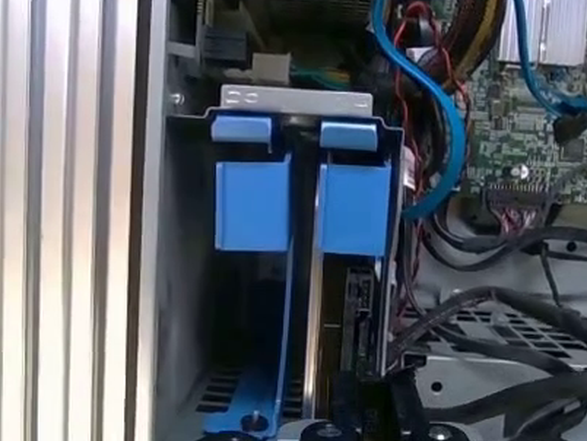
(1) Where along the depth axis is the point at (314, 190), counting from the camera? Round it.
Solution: roughly 7 inches
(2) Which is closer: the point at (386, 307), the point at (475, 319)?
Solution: the point at (386, 307)
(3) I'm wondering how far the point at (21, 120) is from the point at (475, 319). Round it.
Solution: roughly 11 inches
